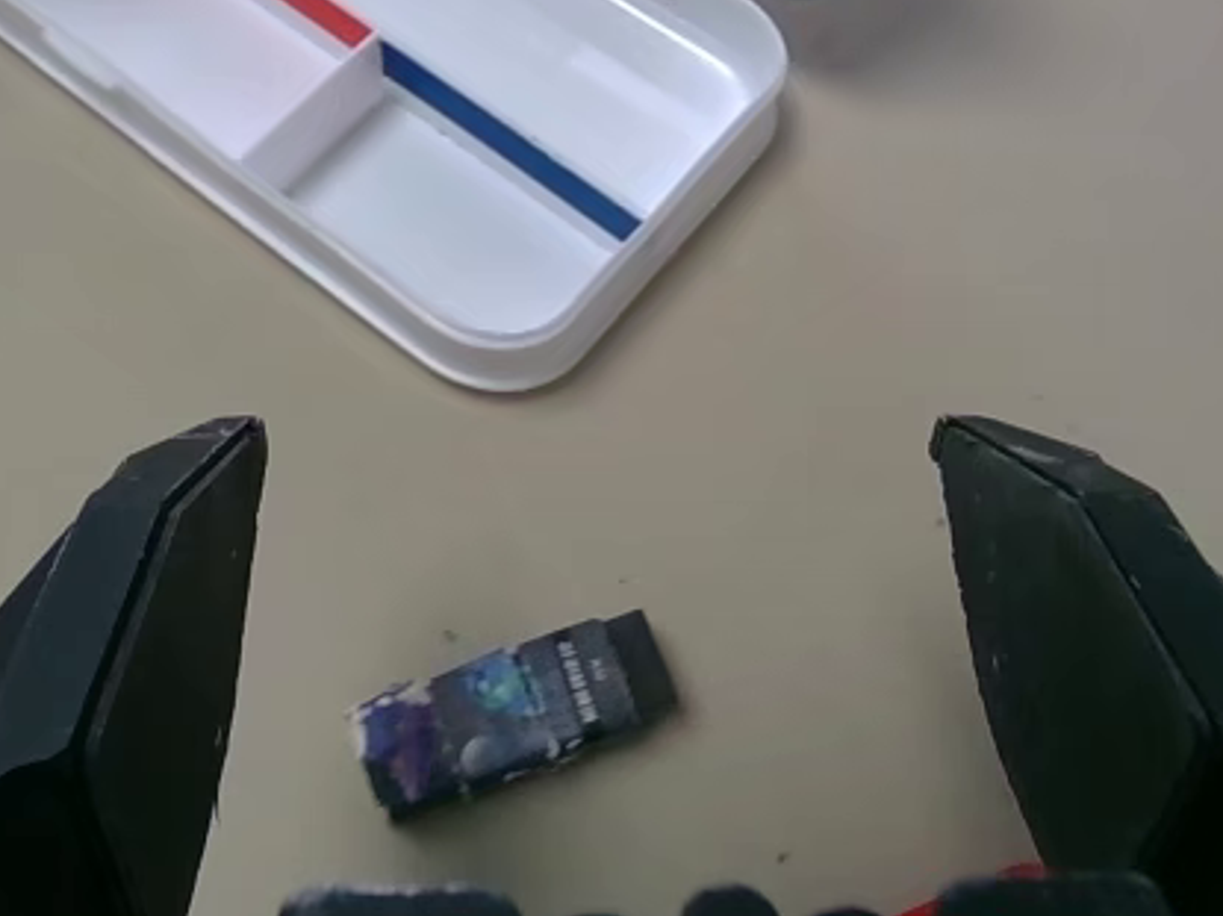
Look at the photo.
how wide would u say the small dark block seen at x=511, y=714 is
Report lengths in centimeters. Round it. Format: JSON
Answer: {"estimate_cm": 2}
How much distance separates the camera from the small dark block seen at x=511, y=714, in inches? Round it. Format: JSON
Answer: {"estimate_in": 6}
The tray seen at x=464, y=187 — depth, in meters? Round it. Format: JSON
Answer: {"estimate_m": 0.20}
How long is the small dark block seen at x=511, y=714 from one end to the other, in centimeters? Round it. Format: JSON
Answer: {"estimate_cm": 4}
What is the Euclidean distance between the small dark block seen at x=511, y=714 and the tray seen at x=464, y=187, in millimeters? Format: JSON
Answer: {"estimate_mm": 90}
